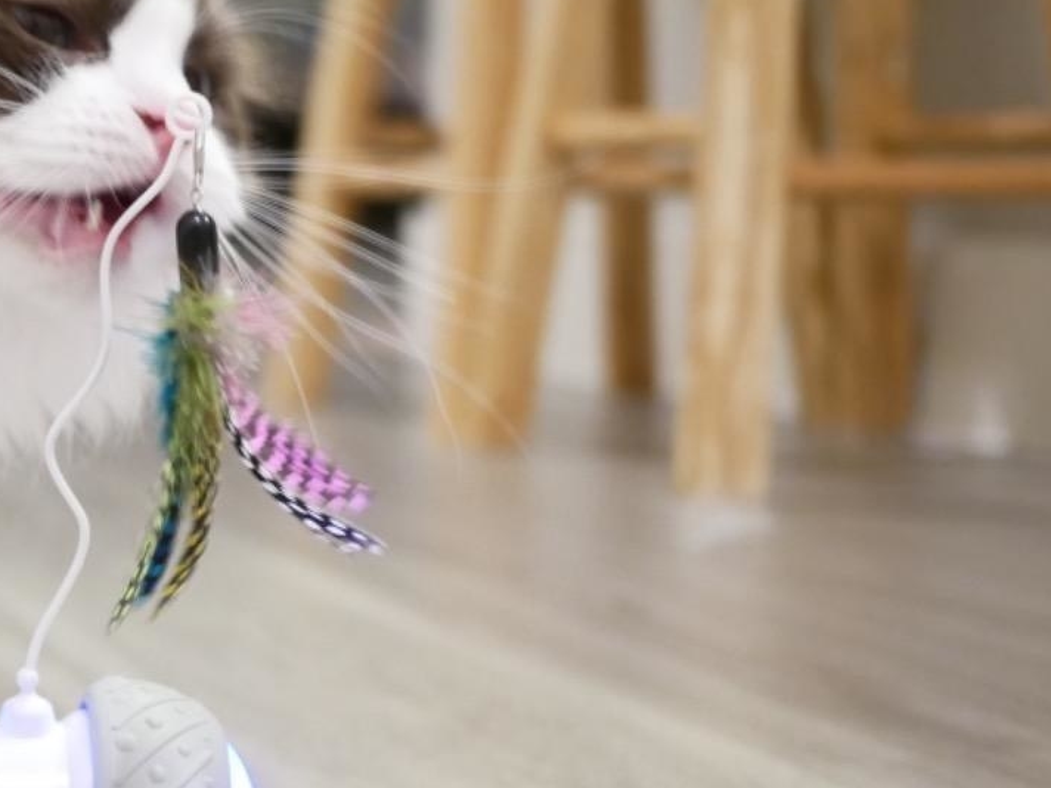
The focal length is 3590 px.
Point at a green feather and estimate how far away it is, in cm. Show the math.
Location: (183, 447)
Edge pixels: (158, 611), (204, 289)
Size in pixels = √((204 − 158)² + (611 − 289)²) = 325 px
Physical size ≈ 7.5 cm
Distance from the camera = focal length × physical size / size in pixels = 3590 × 7.5 / 325 = 82.8 cm
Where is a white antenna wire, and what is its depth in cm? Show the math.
Location: (183, 146)
Edge pixels: (19, 691), (183, 93)
Size in pixels = √((183 − 19)² + (691 − 93)²) = 620 px
Physical size ≈ 14.4 cm
Distance from the camera = focal length × physical size / size in pixels = 3590 × 14.4 / 620 = 83.4 cm
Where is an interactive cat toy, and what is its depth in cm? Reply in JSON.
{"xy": [111, 766], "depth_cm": 78.8}
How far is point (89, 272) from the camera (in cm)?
84.6
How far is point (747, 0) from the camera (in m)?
1.474
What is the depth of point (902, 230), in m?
1.733
